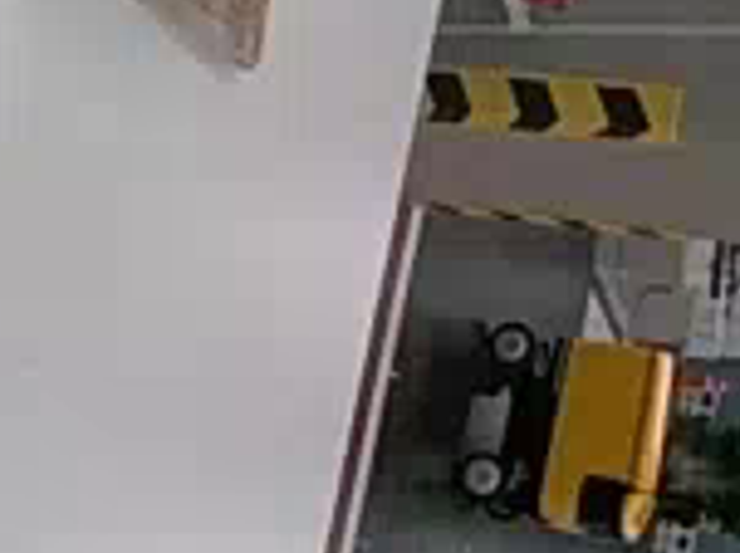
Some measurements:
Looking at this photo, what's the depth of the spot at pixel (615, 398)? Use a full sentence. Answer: Looking through the camera, the spot at pixel (615, 398) is about 4.07m away.
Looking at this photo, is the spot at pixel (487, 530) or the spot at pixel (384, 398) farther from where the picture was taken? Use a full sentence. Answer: Of the spot at pixel (487, 530) and the spot at pixel (384, 398), the camera is farther from the spot at pixel (487, 530).
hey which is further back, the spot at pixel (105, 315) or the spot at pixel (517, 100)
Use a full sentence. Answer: In this photo, of the spot at pixel (105, 315) and the spot at pixel (517, 100), the more distant one is the spot at pixel (517, 100).
